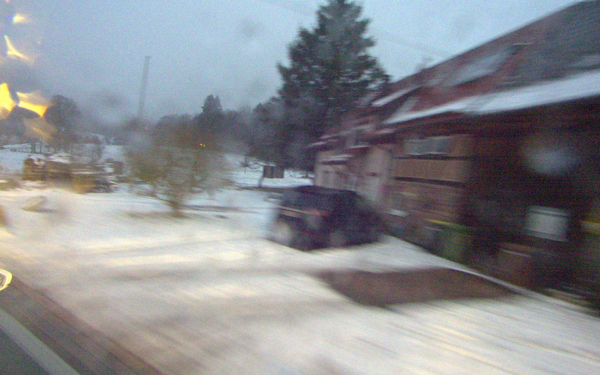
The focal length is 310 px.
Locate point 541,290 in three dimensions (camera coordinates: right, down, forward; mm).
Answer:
(5426, 2065, 6979)

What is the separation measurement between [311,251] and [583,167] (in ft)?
21.4

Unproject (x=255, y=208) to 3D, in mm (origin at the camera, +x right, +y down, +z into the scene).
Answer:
(-2321, 635, 15742)

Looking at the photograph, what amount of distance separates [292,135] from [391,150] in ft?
43.6

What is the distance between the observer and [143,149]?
8911 millimetres

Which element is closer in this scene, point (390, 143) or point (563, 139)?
point (563, 139)

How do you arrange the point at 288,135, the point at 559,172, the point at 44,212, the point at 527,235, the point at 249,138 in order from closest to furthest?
the point at 559,172, the point at 527,235, the point at 44,212, the point at 288,135, the point at 249,138

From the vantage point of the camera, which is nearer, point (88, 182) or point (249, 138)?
point (88, 182)

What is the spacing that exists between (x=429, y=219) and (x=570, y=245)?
4481 mm

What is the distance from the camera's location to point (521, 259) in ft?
24.2

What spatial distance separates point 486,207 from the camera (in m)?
9.20

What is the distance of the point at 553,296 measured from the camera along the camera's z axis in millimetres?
6303

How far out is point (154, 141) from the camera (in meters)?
8.96

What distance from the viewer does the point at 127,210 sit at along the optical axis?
10.6 metres

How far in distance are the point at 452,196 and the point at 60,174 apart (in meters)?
18.7

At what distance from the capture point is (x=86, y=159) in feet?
45.5

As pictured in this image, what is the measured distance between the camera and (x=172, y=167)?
8.79m

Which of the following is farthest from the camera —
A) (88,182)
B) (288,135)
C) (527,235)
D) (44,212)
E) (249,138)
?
(249,138)

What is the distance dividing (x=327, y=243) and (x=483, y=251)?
4.82 meters

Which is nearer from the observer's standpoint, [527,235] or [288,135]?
[527,235]

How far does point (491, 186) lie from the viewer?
9137 millimetres

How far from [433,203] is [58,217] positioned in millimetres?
11515

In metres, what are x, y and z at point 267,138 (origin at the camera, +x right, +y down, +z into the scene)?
(-3.18, -5.12, 28.66)
